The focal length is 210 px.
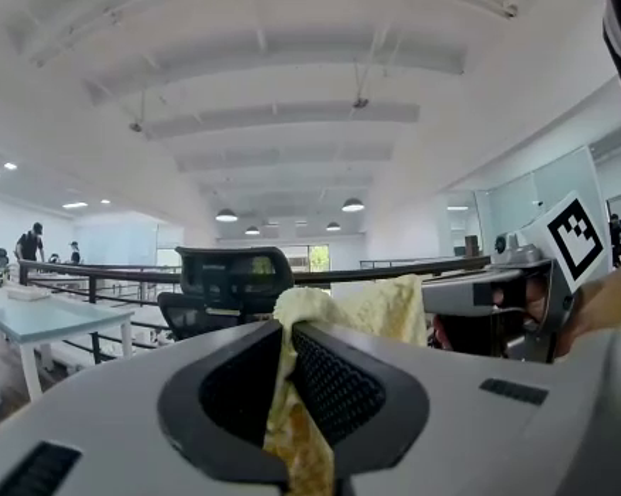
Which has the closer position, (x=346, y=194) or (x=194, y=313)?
(x=194, y=313)

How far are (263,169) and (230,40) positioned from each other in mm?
3700

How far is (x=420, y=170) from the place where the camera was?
426.1 cm

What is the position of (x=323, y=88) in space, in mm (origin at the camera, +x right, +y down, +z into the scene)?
(298, -2676, 3015)

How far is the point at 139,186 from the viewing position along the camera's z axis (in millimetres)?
3660

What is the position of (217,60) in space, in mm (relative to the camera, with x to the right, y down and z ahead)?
(-1222, -2559, 2057)

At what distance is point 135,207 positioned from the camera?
3692 mm

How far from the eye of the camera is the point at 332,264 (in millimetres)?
7712

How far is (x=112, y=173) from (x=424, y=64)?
560.0 cm

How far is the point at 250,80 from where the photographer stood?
2644 mm

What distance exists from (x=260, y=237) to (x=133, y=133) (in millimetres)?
4775

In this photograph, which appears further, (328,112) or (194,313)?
(328,112)

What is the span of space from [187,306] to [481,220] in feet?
19.254

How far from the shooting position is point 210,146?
4.420 metres

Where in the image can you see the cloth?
(305, 461)

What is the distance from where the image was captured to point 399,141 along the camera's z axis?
480.7cm

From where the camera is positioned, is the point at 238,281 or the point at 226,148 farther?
the point at 226,148

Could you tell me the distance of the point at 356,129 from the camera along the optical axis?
426.1 cm
